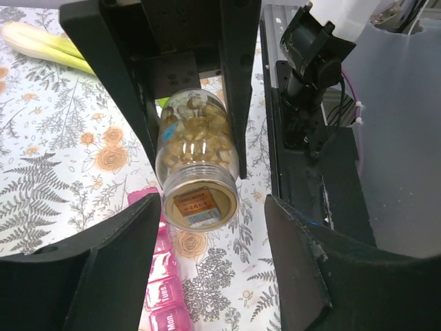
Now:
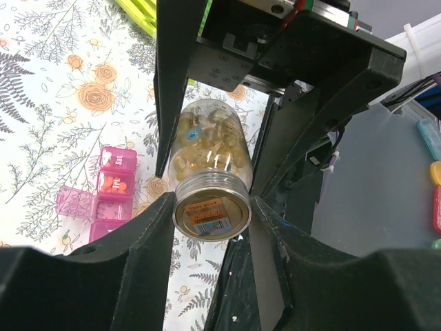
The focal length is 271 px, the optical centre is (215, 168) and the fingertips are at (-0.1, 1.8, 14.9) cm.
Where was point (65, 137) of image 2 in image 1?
[98, 200]
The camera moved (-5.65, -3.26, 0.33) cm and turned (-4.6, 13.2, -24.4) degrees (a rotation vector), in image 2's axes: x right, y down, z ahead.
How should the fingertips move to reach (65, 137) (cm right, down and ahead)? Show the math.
Match in image 1: (98, 200)
Lens distortion: small
With the camera's turn undone = (98, 200) rotated by (4.6, -13.2, 24.4) degrees = (17, 109)
Parallax in x = 17 − 65 = -48 px
Pixels from centre = 17 − 215 = -198 px
Depth = (focal length × move right − pixels from centre × move ahead) / parallax = (271 × (-5.65) − (-198) × 0.33) / (-48) = (-1531.15 − (-65.34)) / (-48) = -1465.81 / (-48) = 30.5 cm
Right of the camera ≈ -17.1 cm
Down from the camera ≈ -3.4 cm
Offset = (right, down, depth) − fingertips = (-17.1, -3.4, 30.5) − (-0.1, 1.8, 14.9) = (-17.0, -5.2, 15.6) cm
If I closed now, would that point be between the fingertips? no
